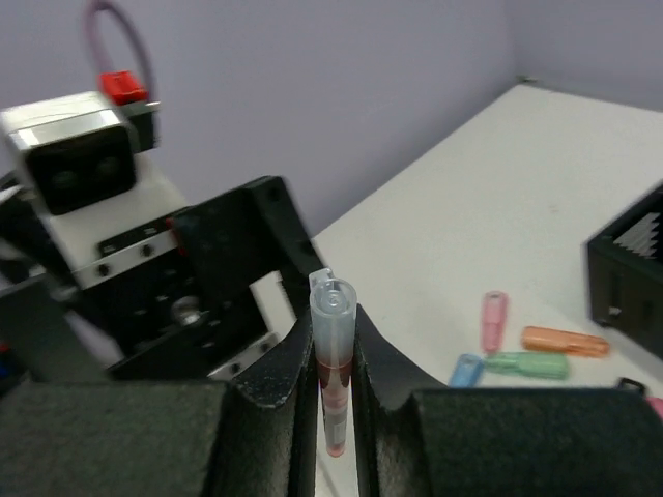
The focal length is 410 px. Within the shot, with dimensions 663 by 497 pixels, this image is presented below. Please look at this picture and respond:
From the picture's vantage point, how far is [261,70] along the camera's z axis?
651mm

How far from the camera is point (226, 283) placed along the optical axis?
20.6cm

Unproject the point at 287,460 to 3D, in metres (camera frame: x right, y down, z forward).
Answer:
(-0.008, 0.031, 0.061)

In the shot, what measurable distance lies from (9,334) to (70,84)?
543mm

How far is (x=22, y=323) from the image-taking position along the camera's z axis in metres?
0.14

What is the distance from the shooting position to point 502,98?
82.6cm

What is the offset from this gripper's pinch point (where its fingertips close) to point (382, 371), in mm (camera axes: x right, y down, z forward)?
(10, 7, -64)

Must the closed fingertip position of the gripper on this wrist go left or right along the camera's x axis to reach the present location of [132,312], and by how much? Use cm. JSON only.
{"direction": "left", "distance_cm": 9.7}

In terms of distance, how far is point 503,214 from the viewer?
2.021 feet

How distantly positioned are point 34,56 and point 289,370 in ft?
2.10

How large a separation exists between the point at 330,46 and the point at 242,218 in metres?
0.58

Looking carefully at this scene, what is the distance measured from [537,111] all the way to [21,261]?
2.630 ft

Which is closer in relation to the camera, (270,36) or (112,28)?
(112,28)

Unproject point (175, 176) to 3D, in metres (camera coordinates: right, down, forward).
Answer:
(-0.270, -0.129, 0.668)

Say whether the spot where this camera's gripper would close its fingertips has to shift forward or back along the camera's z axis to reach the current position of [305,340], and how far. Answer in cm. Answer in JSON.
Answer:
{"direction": "back", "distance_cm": 4.3}

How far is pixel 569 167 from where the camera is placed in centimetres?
62.3

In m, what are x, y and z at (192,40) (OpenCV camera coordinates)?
(-0.215, -0.312, 0.589)

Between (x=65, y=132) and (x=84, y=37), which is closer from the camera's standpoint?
(x=65, y=132)

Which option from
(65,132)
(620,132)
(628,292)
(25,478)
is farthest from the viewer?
(620,132)

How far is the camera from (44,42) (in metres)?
0.52

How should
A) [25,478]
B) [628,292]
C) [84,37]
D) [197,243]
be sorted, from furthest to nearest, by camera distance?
[84,37], [628,292], [197,243], [25,478]

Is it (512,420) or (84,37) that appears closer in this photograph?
(512,420)

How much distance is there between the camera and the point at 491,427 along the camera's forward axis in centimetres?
3.2

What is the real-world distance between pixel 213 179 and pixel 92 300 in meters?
0.55

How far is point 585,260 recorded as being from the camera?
15.28 inches

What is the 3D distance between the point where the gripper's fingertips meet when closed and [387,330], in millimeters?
436

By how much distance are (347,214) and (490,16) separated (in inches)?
18.89
